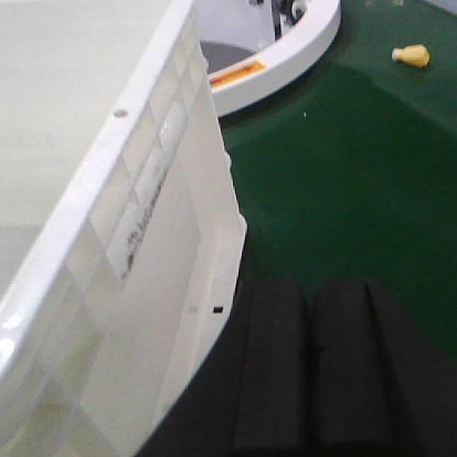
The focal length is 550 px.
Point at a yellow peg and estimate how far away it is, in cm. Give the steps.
Pixel: (410, 56)
Endpoints: (392, 55), (429, 55)
Span in the image = 429 - 392 = 37 px
Real span ~ 4.5 cm
Distance = focal length * real span / span in the image = 550 * 4.5 / 37 = 66.9 cm
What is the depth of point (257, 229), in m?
0.482
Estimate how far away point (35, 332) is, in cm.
17.6
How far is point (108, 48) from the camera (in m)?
0.363
